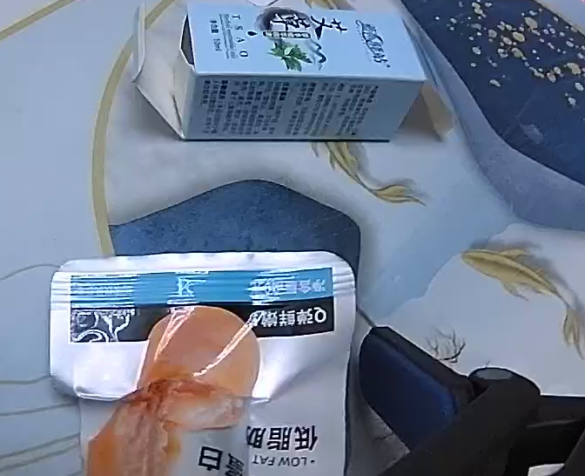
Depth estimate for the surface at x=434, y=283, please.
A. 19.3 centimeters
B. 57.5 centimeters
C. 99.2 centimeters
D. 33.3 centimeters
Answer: A
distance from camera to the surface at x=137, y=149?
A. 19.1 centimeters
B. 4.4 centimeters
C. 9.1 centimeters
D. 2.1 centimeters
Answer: A
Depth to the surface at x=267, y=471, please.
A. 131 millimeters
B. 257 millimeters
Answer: A
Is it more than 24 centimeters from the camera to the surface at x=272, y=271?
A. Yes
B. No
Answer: B
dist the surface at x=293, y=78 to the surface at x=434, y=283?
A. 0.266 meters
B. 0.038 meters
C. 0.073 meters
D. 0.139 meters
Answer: C
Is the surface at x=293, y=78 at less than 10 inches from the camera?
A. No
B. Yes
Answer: B
